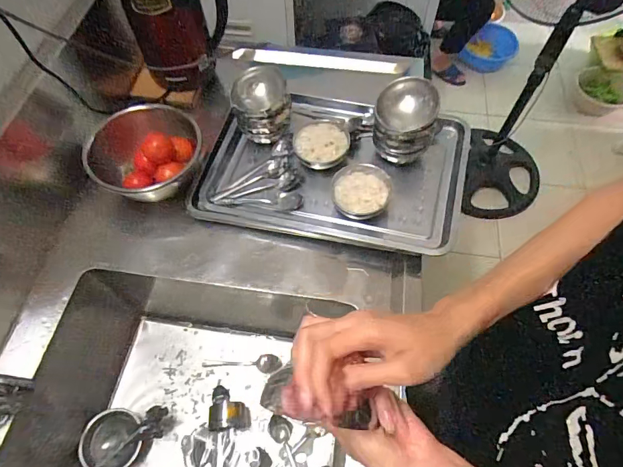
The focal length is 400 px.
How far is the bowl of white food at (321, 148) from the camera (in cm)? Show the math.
Edge pixels: (292, 145), (350, 145)
True size parallel to the image plane ≈ 11.2 cm
Size in pixels = 350 − 292 = 58 px
Distance = focal length × true size / size in pixels = 400 × 11.2 / 58 = 77.2 cm
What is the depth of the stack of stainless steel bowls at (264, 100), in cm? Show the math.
Edge pixels: (261, 65), (260, 144)
True size parallel to the image plane ≈ 15.5 cm
Size in pixels = √((261 − 260)² + (144 − 65)²) = 79 px
Distance = focal length × true size / size in pixels = 400 × 15.5 / 79 = 78.5 cm
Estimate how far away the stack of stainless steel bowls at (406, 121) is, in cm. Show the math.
Edge pixels: (406, 76), (406, 164)
True size parallel to the image plane ≈ 16.2 cm
Size in pixels = 164 − 76 = 88 px
Distance = focal length × true size / size in pixels = 400 × 16.2 / 88 = 73.6 cm
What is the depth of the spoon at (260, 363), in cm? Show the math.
Edge pixels: (202, 363), (282, 363)
True size parallel to the image plane ≈ 17.7 cm
Size in pixels = 282 − 202 = 80 px
Distance = focal length × true size / size in pixels = 400 × 17.7 / 80 = 88.5 cm
